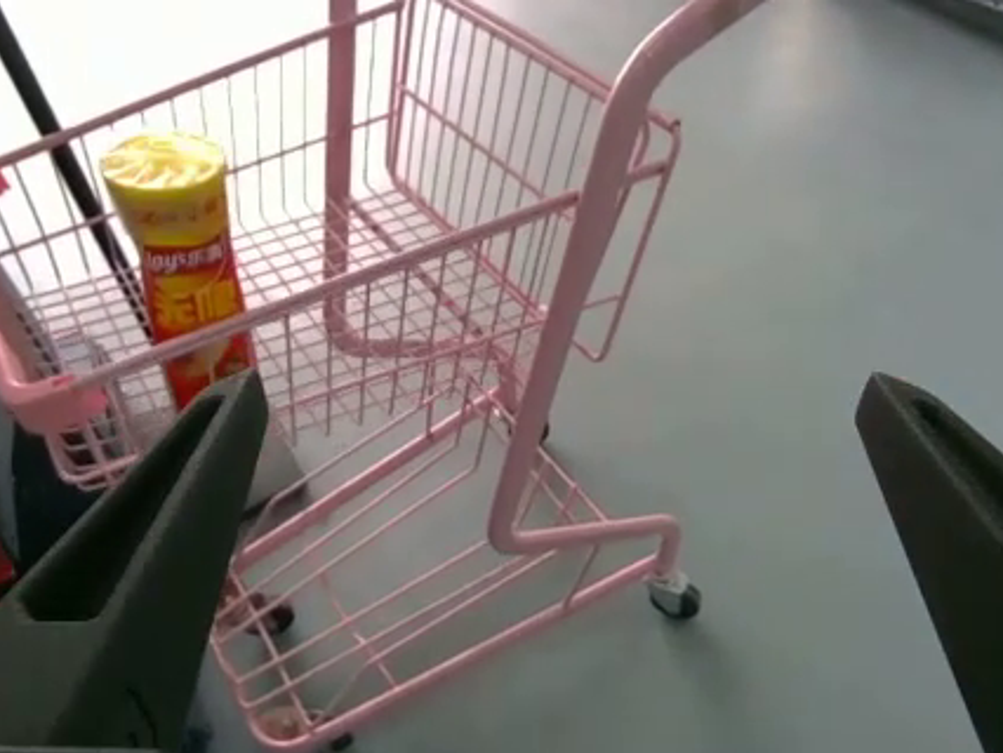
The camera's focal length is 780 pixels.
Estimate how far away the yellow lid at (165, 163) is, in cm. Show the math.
True size ≈ 6.7 cm
Endpoints: (102, 163), (224, 163)
Size in pixels = 224 - 102 = 122 px
Depth = focal length · true size / size in pixels = 780 · 6.7 / 122 = 42.8 cm
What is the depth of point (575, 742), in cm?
100.5
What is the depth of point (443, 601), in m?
1.099
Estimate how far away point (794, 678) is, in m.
1.057
